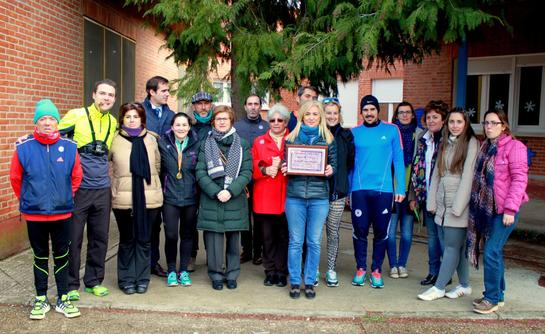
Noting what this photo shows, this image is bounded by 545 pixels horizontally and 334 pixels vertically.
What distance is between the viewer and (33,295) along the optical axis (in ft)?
15.4

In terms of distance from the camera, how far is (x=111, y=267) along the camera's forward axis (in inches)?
222

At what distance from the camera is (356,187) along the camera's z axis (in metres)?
5.01

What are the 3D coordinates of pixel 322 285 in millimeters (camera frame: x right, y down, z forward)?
(543, 1283, 5158)

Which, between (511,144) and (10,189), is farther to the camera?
(10,189)

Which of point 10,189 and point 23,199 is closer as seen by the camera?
point 23,199

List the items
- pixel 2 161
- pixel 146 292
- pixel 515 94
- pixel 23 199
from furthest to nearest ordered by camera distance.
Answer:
1. pixel 515 94
2. pixel 2 161
3. pixel 146 292
4. pixel 23 199

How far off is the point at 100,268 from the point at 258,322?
1719mm

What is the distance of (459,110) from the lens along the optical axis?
4734 mm

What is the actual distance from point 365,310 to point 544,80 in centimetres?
793

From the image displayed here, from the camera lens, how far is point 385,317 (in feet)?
14.2

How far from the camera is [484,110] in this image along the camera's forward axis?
10829 mm

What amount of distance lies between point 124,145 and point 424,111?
331cm

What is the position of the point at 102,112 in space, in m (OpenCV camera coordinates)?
(-1.65, -0.53, 4.62)

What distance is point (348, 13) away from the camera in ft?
17.5

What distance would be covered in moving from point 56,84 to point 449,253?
226 inches

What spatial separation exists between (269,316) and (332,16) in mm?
3476

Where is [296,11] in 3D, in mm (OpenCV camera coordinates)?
(349, -2248, 6929)

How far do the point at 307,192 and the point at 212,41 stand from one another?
3103 mm

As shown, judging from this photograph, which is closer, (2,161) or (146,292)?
(146,292)

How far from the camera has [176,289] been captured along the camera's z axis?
4.95 m

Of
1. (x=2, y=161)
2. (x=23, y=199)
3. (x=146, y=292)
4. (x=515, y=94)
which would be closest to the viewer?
(x=23, y=199)

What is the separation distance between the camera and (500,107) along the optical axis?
10.6m
